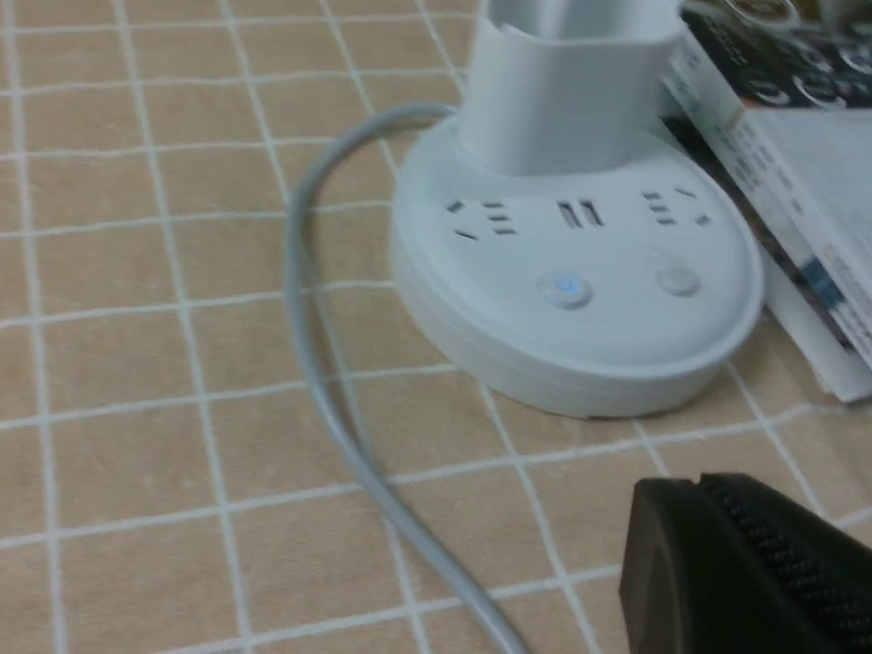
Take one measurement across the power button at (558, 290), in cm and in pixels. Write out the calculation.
Real size ≈ 1.8 cm
Edge pixels: (540, 290), (591, 290)
Size in pixels = 591 - 540 = 51 px
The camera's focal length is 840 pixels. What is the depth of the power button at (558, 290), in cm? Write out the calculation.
Depth = focal length * real size / size in pixels = 840 * 1.8 / 51 = 29.6 cm
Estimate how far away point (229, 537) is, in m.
0.256
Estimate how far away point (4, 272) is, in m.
0.305
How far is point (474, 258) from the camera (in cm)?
29.2
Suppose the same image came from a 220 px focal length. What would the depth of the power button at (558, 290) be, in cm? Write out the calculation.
Depth = focal length * real size / size in pixels = 220 * 1.8 / 51 = 7.8 cm
